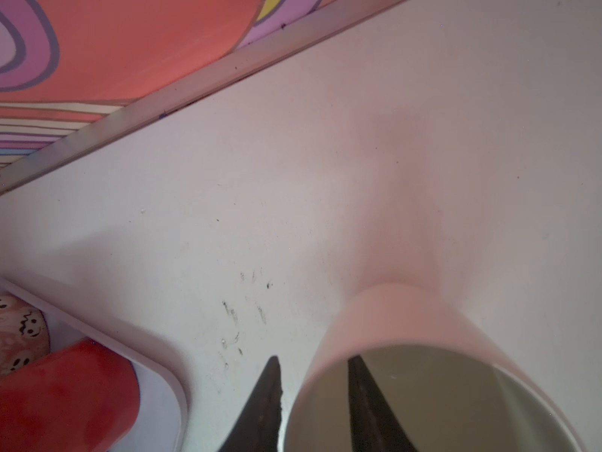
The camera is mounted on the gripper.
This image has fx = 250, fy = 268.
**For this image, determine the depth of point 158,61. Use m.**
0.20 meters.

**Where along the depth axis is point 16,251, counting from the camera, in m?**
0.26 meters.

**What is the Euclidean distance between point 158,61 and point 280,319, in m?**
0.21 meters.

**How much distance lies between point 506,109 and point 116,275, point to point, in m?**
0.31 meters.

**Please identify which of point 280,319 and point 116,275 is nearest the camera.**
Point 280,319.

